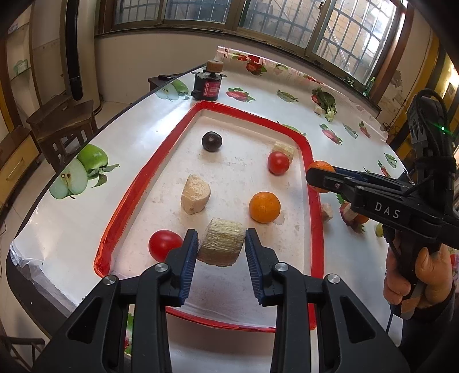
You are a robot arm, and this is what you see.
Query: Judging by the image, how wide do you think the tan chunk at <223, 238> is? [millimeters] Just the number.
Result: 26
Query: From the camera, how far is the tan chunk at <223, 238>? [millimeters] Just the number.
Result: 114
